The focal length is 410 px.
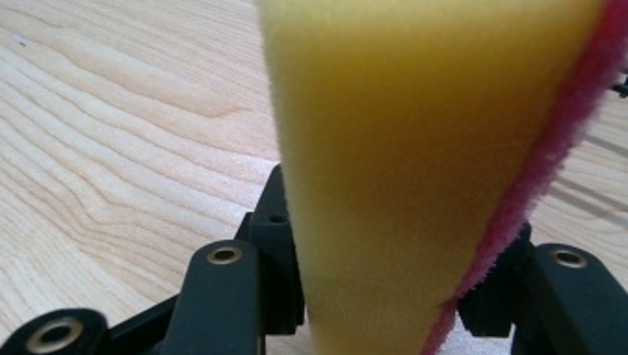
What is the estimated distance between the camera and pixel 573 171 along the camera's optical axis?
0.491ft

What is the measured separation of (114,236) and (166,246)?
2.0cm

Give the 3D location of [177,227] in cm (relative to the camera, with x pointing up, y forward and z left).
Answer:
(-1.8, 14.7, 4.8)

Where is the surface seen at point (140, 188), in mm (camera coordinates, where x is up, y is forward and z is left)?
(-4, 159, 66)

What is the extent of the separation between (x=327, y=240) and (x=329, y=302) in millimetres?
17

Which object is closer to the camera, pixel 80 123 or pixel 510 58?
pixel 510 58

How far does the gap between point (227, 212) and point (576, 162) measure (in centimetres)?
13.6

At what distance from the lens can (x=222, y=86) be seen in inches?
7.66

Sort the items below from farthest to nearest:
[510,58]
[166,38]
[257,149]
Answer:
[166,38] > [257,149] > [510,58]

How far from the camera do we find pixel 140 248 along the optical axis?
0.143 meters

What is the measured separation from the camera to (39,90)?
202 mm

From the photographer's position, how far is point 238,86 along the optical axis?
0.194m

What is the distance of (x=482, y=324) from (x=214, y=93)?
0.155 meters

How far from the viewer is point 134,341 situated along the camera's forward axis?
65 millimetres

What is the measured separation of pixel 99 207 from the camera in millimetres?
155

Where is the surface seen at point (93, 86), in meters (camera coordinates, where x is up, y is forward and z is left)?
(0.044, 0.201, 0.106)

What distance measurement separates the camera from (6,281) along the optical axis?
139 millimetres

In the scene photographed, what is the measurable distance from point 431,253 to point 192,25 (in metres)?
0.220

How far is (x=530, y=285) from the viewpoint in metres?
0.067

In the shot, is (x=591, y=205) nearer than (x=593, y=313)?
No

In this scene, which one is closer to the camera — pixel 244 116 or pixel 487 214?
pixel 487 214

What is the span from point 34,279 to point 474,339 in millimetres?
141

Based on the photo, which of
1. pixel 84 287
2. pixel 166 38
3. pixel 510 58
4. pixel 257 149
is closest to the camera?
pixel 510 58
